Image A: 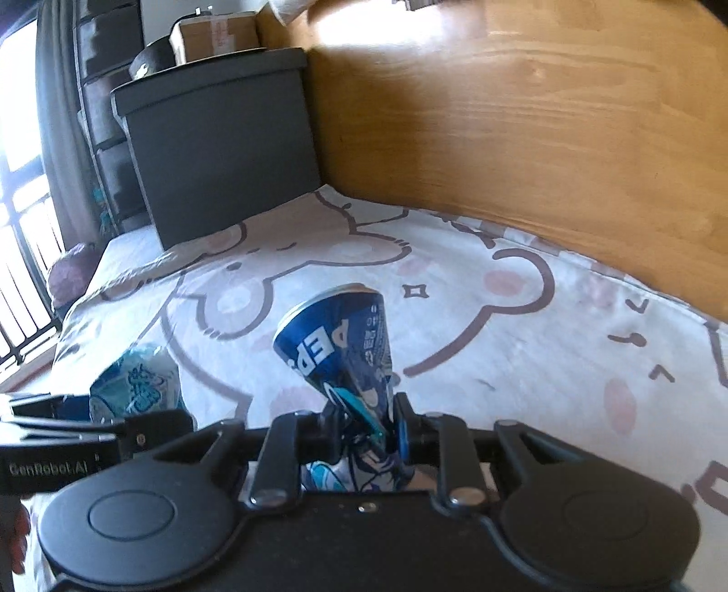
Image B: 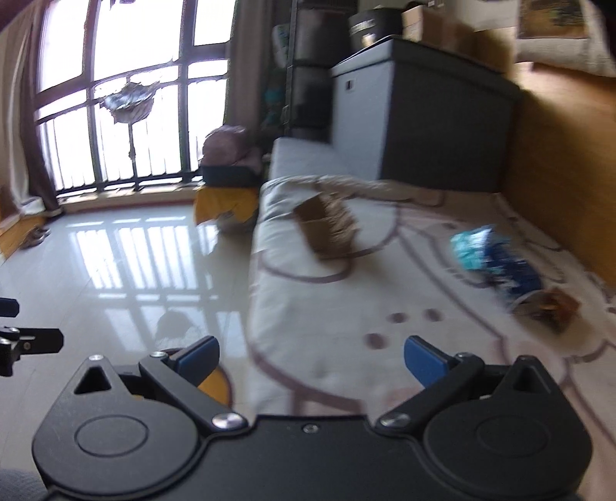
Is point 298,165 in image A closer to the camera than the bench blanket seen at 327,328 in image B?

no

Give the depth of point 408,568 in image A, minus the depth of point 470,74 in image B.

-40.8 cm

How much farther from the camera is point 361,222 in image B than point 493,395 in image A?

25.0 cm

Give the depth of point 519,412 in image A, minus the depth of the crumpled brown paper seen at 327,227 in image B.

-16.7 cm

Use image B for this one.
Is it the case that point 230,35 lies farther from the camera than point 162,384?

yes

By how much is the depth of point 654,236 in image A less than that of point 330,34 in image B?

70.1 cm

